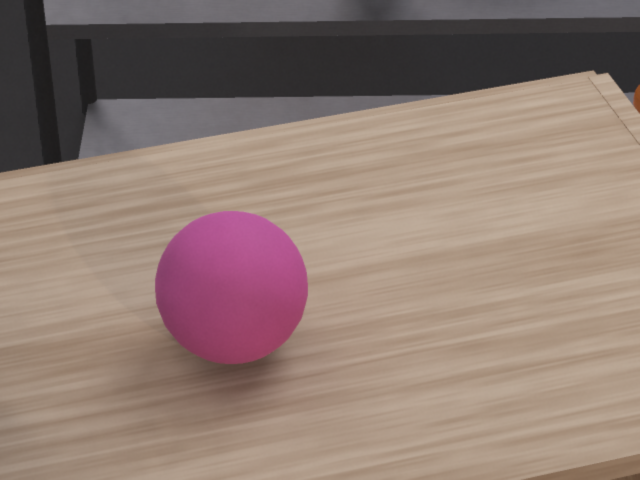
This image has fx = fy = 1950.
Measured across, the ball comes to 39 millimetres.
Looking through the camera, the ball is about 487 millimetres away.
